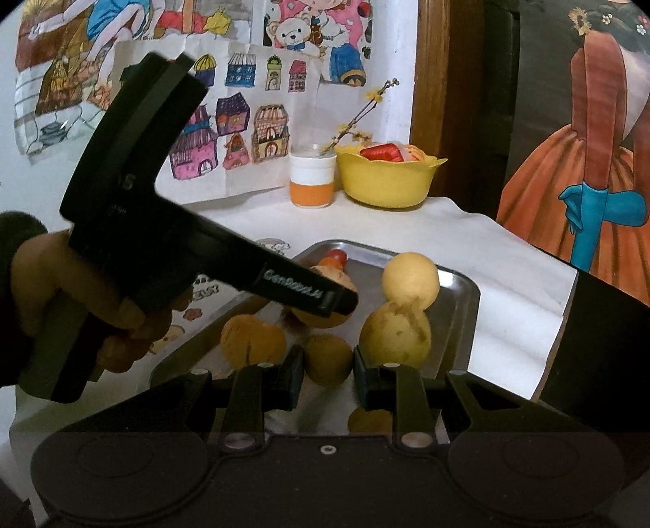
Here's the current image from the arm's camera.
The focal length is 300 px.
Could you tell me how far apart the tray at (466, 293) and the small brownish-yellow fruit at (328, 363) really are (mm)? Just the number.
Answer: 230
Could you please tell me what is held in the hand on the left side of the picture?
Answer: A black handheld device
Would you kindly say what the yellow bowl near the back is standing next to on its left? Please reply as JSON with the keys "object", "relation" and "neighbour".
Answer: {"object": "yellow bowl", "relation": "next to", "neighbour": "white and orange cup"}
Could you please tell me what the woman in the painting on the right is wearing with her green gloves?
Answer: Her gloves are actually blue, and she is wearing an orange dress with them.
